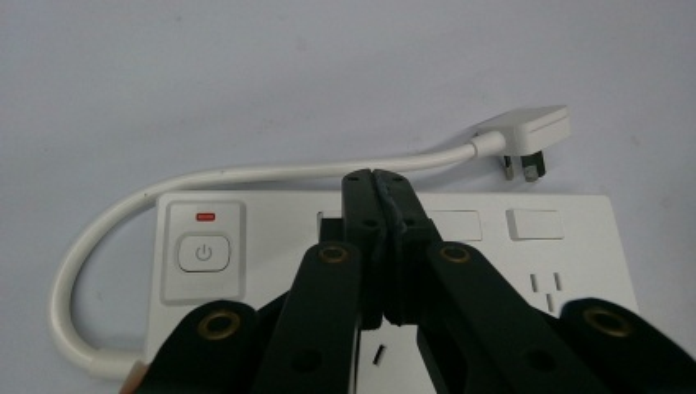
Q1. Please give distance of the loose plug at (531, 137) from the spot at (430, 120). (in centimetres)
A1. Around 5.3 centimeters, point to point.

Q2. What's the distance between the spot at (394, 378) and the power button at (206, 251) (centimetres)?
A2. Just about 8.6 centimeters.

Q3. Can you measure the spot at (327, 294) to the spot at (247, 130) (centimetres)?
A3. It comes to 13.1 centimeters.

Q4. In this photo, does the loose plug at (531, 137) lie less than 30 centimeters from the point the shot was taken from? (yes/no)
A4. yes

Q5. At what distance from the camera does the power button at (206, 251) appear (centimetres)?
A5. 13.1 centimeters or so.

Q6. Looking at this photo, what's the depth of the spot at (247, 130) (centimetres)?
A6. It's 17.5 centimeters away.

